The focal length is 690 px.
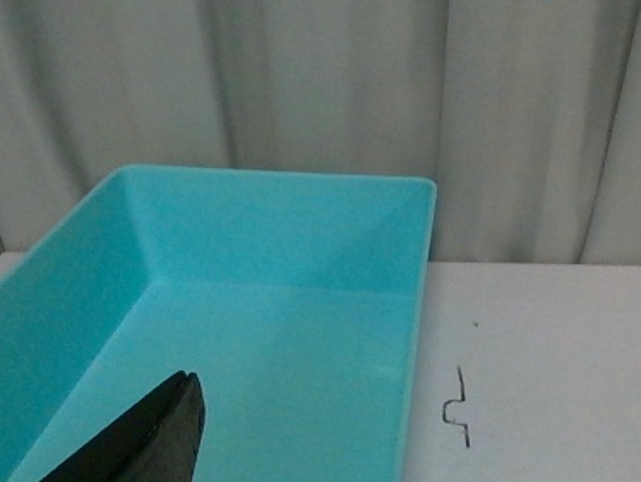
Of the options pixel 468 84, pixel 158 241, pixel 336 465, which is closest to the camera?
pixel 336 465

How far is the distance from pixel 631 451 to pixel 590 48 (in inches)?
10.59

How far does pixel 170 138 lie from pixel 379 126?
6.20 inches

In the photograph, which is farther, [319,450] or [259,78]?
[259,78]

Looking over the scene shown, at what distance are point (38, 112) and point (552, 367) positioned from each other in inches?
16.69

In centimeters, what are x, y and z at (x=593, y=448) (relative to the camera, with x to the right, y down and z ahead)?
(16.7, 12.7, 40.3)

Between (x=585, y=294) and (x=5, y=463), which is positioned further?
(x=585, y=294)

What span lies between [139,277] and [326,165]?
171 millimetres

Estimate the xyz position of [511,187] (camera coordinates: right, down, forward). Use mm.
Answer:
(151, -42, 528)

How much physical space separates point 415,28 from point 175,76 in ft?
0.571

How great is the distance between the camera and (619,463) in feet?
1.285

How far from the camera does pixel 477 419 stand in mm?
430

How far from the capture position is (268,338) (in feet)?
1.661

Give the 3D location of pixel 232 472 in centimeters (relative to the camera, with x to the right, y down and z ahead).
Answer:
(-5.0, 13.4, 40.7)

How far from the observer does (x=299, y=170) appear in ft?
1.767

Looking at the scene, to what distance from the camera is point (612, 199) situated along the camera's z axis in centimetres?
52.3

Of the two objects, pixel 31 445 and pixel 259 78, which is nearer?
pixel 31 445

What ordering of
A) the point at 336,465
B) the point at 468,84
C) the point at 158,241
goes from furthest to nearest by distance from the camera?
the point at 158,241 → the point at 468,84 → the point at 336,465

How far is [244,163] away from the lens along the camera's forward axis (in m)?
0.549

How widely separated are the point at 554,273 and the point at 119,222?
0.347 meters

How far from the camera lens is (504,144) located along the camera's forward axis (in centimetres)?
50.5

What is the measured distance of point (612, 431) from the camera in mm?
413

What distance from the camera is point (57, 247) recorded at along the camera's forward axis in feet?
1.508
